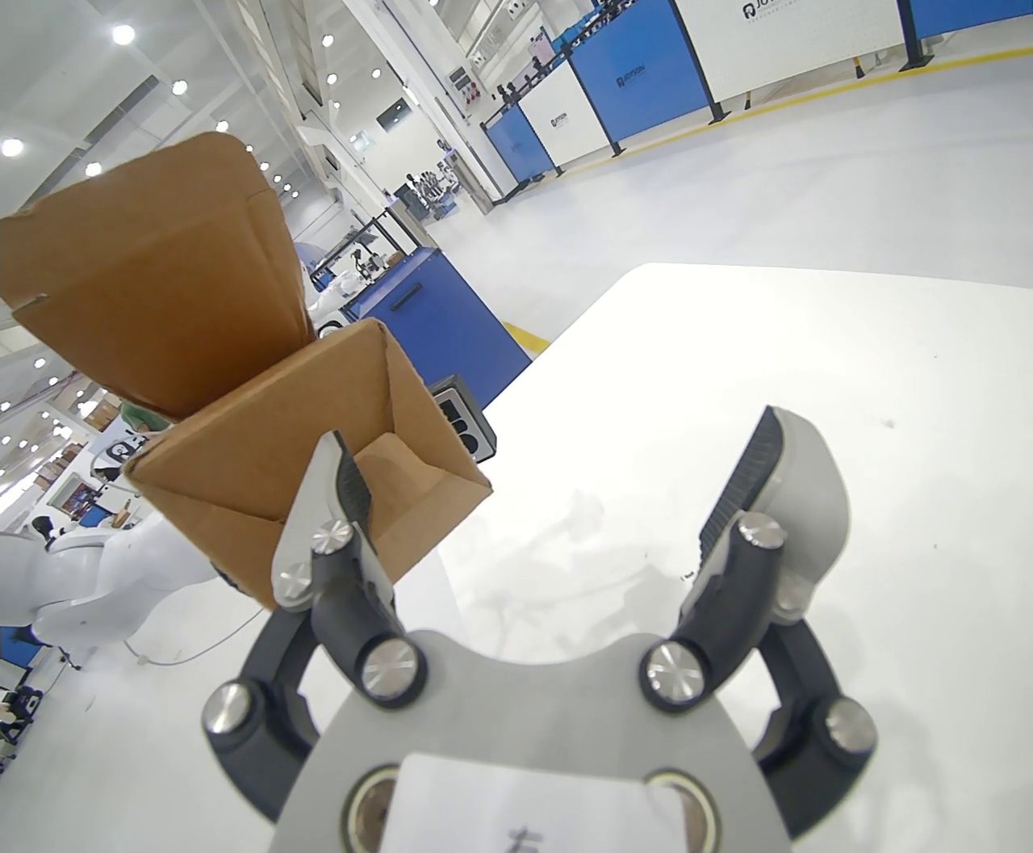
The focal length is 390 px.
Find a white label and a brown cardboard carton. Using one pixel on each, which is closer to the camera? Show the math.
White label: at (446, 804), depth ~ 4.3 cm
Brown cardboard carton: at (159, 274), depth ~ 12.8 cm
Compare the depths: 4.3 < 12.8
Answer: white label
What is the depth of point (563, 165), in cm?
504.8
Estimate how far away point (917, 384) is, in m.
0.326
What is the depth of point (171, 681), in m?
2.312
